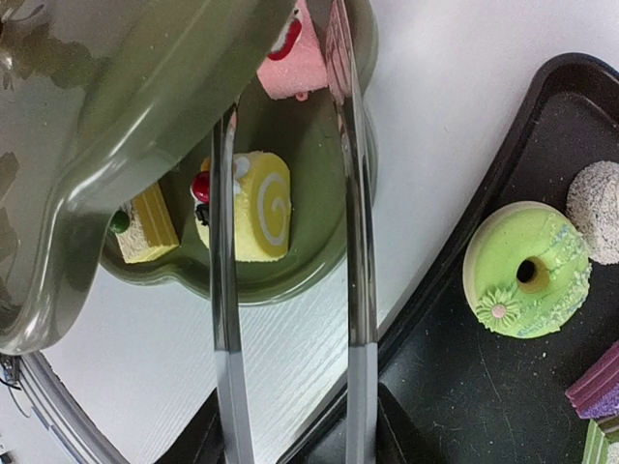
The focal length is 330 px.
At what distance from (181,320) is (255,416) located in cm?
8.9

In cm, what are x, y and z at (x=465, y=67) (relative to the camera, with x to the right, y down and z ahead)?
(9.4, -9.6, 16.1)

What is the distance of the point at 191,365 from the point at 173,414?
0.062 m

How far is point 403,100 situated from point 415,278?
10.2cm

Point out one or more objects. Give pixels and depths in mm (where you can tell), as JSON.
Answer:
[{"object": "yellow swirl roll", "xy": [253, 220], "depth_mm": 161}, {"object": "white speckled ball", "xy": [598, 213]}, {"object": "green iced ring", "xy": [527, 271]}]

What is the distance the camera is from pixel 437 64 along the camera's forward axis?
166 millimetres

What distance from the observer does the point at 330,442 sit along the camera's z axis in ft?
0.638

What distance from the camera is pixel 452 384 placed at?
0.169 metres

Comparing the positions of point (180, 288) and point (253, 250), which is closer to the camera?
point (253, 250)

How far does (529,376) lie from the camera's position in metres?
0.153

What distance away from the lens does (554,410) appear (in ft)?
0.480

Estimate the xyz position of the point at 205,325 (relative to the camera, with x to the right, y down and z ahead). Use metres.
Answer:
(-0.069, 0.066, 0.223)

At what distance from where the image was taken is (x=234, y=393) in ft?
0.236

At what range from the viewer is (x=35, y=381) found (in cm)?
32.0

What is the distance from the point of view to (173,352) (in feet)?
0.772

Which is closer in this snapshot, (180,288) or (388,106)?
(388,106)

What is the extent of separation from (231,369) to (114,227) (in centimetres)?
16.0

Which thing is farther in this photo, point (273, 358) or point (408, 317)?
point (273, 358)
